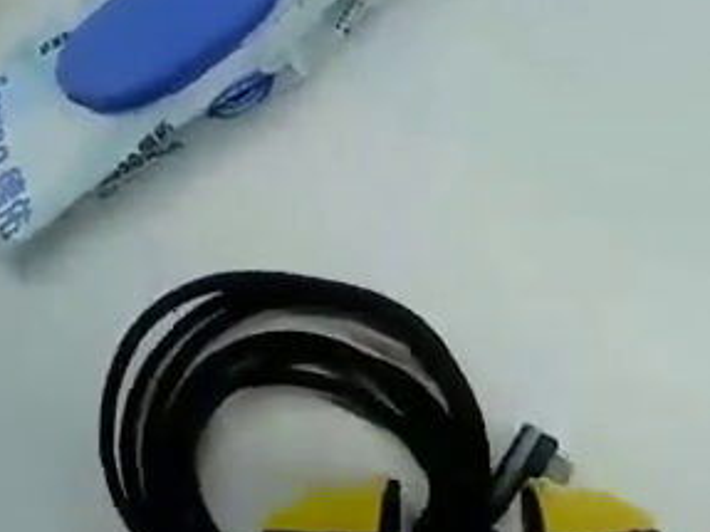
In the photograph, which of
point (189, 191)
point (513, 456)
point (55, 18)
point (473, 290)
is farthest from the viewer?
point (55, 18)

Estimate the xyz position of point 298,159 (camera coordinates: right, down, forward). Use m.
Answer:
(-0.019, -0.034, 0.164)

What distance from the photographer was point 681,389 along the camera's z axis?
125 mm

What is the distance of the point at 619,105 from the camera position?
15.0 cm

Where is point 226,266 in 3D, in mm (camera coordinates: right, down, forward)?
(-40, 0, 159)

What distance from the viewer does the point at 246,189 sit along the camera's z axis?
0.541 ft

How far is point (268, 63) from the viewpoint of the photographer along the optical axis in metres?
0.158

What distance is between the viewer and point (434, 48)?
0.548ft

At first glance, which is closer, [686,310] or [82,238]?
[686,310]

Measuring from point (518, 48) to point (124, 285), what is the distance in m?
0.155

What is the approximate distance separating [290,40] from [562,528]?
15.6 centimetres

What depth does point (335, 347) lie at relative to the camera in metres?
0.139

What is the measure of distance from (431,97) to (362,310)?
73 millimetres

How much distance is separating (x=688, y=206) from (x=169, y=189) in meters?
0.171

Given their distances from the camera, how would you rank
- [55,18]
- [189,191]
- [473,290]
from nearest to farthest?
[473,290] < [189,191] < [55,18]

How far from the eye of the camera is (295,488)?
0.454ft

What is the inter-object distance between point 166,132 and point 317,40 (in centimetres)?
5.9

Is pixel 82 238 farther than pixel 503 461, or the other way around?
pixel 82 238

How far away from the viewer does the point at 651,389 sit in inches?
5.02

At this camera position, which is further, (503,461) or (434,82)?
(434,82)

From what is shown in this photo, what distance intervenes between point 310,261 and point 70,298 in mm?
92

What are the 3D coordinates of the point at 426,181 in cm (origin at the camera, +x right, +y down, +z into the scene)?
(2.1, -2.5, 15.5)

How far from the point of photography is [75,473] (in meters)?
0.152
